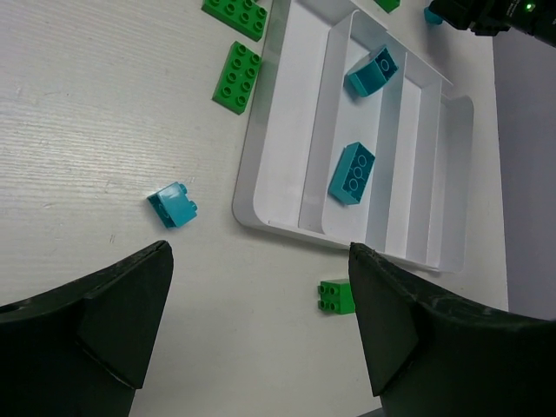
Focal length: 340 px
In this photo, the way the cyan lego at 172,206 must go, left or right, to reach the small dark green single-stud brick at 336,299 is right.
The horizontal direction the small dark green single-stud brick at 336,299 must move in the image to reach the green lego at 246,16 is left.
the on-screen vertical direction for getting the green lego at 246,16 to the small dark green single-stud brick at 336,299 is down
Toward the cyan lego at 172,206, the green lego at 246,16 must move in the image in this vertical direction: down.
